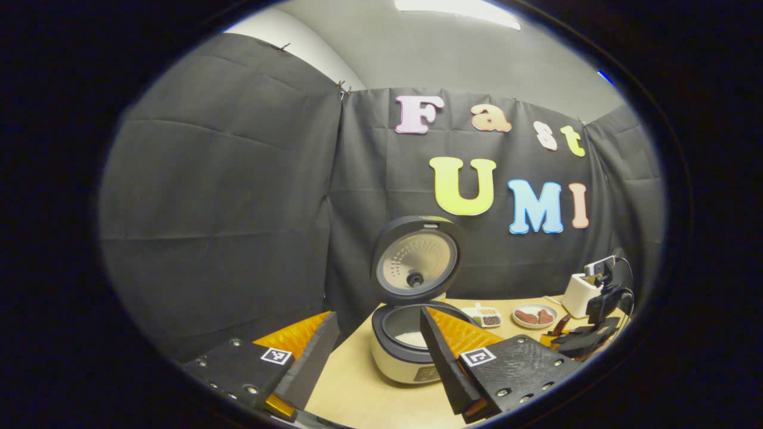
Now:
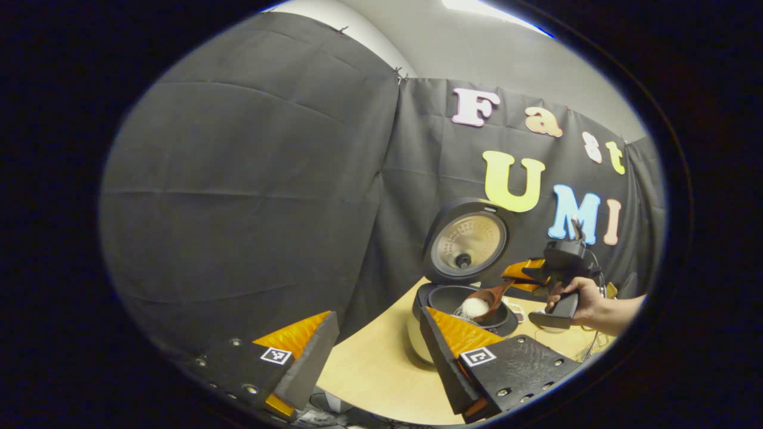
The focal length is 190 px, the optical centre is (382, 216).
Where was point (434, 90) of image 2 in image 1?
[377, 102]
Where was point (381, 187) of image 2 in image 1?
[330, 211]
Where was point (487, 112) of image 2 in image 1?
[431, 117]
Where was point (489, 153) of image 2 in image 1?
[436, 160]
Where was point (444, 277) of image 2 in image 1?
[398, 299]
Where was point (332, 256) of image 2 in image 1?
[292, 286]
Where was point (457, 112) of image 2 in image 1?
[400, 122]
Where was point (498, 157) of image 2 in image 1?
[445, 162]
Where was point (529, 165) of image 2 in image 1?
[479, 166]
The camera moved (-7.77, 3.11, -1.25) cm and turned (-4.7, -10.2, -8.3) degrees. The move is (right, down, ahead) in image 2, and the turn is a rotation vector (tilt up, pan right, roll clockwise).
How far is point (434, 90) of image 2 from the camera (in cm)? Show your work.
Match in image 1: (377, 102)
Lens distortion: too large to triangulate
Depth by eye ≈ 95.5 cm
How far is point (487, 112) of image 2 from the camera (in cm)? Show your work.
Match in image 1: (431, 117)
Lens distortion: too large to triangulate
Depth by eye ≈ 84.2 cm
